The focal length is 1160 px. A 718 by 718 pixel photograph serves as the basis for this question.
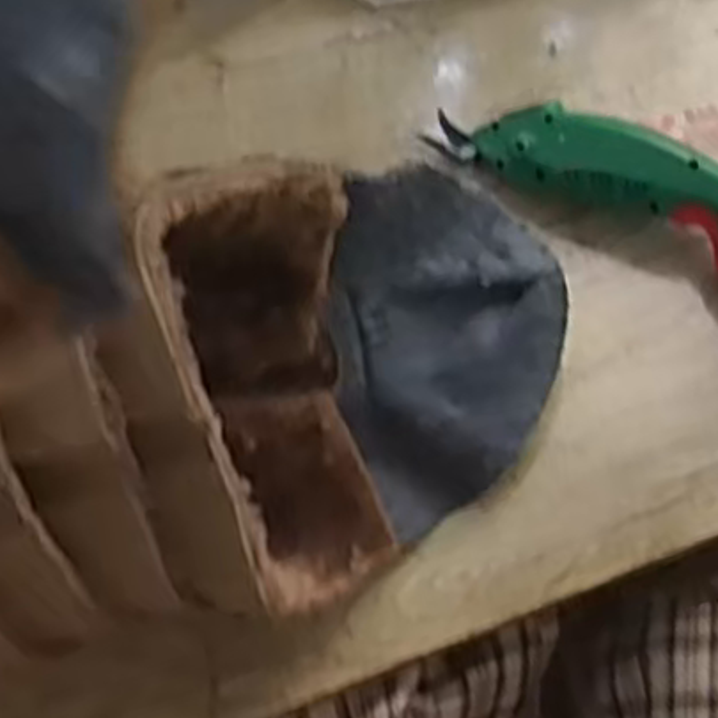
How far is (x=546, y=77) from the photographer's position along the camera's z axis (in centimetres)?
65.7

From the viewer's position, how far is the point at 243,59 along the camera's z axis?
0.687m

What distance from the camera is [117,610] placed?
18.50 inches

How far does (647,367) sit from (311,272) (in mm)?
183

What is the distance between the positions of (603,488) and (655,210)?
143 millimetres

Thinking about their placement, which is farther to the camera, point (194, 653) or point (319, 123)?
point (319, 123)

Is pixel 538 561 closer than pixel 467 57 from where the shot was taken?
Yes

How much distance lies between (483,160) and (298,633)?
26.3 centimetres

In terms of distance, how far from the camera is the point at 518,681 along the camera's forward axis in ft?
1.900

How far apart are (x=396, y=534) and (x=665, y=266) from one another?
0.197 m

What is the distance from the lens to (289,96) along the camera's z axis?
673 mm

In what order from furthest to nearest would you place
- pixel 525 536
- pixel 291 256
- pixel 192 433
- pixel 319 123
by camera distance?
pixel 319 123 → pixel 525 536 → pixel 291 256 → pixel 192 433

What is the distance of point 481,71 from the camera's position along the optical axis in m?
0.666

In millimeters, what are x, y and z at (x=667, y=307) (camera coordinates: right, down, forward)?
(158, -26, 580)

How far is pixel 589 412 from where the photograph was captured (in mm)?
565

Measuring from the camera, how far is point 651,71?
652 millimetres

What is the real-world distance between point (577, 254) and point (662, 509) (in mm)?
145

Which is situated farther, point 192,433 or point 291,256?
point 291,256

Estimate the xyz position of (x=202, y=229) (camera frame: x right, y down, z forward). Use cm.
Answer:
(-5.9, -5.1, 46.5)

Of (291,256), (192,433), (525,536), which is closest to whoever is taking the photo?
(192,433)

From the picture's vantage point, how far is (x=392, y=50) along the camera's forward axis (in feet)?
2.232

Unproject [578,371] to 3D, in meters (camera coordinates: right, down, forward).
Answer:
(0.110, 0.006, 0.573)

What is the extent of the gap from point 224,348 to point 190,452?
85 mm
